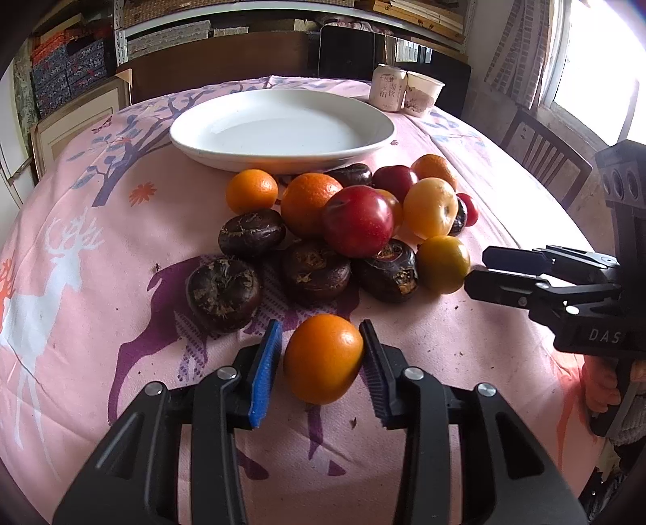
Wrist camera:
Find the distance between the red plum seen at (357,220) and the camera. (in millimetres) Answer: 117 millimetres.
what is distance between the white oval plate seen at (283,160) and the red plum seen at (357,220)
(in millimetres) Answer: 85 millimetres.
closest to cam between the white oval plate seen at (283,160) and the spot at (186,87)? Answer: The white oval plate seen at (283,160).
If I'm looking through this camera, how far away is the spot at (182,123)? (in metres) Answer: 0.220 metres.
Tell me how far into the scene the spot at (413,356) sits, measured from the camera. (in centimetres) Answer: 12.6 centimetres.
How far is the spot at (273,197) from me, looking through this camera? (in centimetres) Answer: 16.5 centimetres.
